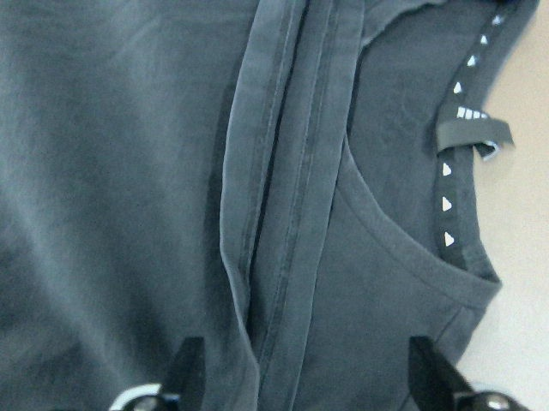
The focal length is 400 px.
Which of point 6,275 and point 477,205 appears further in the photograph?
point 477,205

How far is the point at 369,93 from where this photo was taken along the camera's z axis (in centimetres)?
25.6

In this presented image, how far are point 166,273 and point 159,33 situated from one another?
0.146 m

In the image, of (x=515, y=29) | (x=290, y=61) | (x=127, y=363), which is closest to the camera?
(x=127, y=363)

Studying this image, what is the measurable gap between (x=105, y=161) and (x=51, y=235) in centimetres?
4.9

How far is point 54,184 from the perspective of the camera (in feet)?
0.674

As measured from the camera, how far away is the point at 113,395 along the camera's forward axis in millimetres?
184

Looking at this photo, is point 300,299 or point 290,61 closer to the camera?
point 300,299

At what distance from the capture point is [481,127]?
0.242 m

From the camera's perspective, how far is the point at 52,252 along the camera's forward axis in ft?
0.646

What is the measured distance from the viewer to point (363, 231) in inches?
8.73

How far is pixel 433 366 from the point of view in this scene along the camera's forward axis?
118mm

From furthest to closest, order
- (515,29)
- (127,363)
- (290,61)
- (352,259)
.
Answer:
(515,29) → (290,61) → (352,259) → (127,363)

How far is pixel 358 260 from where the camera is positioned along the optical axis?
8.50 inches

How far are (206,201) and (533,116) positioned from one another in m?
0.217

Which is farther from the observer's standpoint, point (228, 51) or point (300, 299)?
point (228, 51)

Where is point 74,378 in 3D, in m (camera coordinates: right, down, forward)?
(-0.095, 0.082, 0.186)

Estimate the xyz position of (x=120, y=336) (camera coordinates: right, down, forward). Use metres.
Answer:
(-0.075, 0.064, 0.191)

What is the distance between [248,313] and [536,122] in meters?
0.219

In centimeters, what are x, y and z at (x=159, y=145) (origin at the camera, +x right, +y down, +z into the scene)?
(-6.5, -3.3, 22.4)

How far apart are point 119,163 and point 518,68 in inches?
10.60

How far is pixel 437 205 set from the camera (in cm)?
22.9

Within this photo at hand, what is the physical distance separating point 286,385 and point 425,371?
0.085 metres
